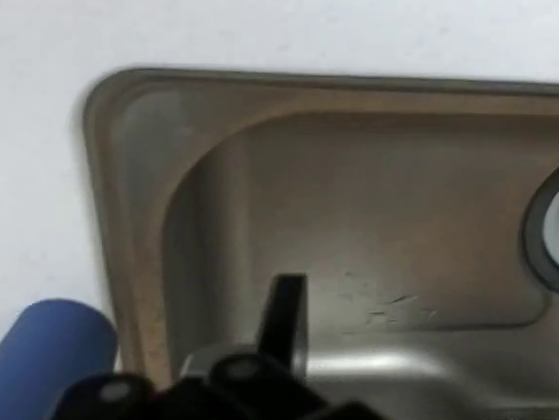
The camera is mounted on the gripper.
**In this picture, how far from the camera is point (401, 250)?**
About 65.2 cm.

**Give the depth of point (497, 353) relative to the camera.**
About 72.2 cm from the camera.

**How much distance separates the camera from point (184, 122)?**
I'd estimate 38.9 cm.

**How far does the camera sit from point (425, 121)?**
Estimated at 57.5 cm.

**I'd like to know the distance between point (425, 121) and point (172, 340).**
It comes to 26.3 cm.

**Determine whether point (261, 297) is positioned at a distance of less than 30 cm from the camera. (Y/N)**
N

